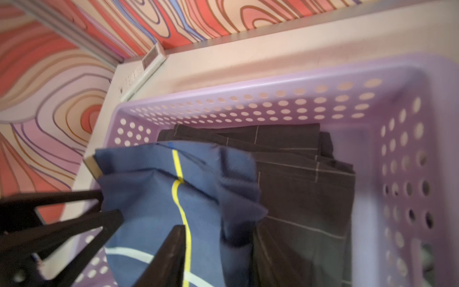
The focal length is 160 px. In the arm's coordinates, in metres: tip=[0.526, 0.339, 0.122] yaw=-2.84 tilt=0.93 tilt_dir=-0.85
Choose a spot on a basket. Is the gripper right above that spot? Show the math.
Basket: pixel (385, 105)
Spot straight below the gripper: (267, 222)
Offset right in the image ≈ 0.107 m
Offset up in the image ≈ 0.083 m
Image right, in the arm's axes = (cos(yaw), sin(yaw)) = (cos(-2.84), sin(-2.84)) = (-0.955, -0.297)
Image up, in the arm's axes = (-sin(yaw), cos(yaw)) = (0.297, -0.955)
Move = offset right × image right + offset up × image up = 0.107 × (-0.955, -0.297) + 0.083 × (0.297, -0.955) = (-0.078, -0.111) m
Goal = tip + move = (0.526, 0.339) + (-0.078, -0.111) = (0.448, 0.228) m
Length of the move = √((-0.078)² + (-0.111)²) = 0.136 m
Lined up (within 0.02 m)? 0.136 ≥ 0.02, so no
